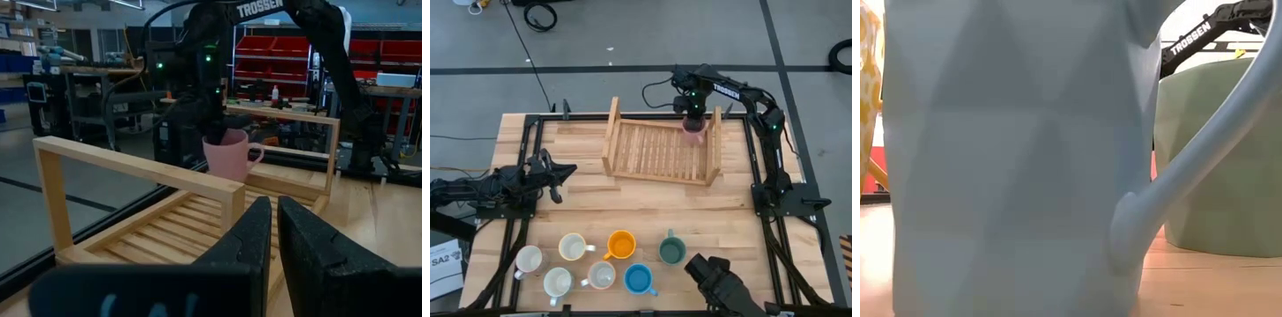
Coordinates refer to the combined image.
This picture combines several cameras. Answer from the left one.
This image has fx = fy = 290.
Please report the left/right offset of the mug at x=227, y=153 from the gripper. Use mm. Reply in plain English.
For the fingers to line up with the mug at x=227, y=153, the hand should shift 55 mm to the left.

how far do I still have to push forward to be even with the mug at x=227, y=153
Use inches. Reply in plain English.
Measured along the approach axis, the fingertips are short of the mug at x=227, y=153 by 15.8 in.

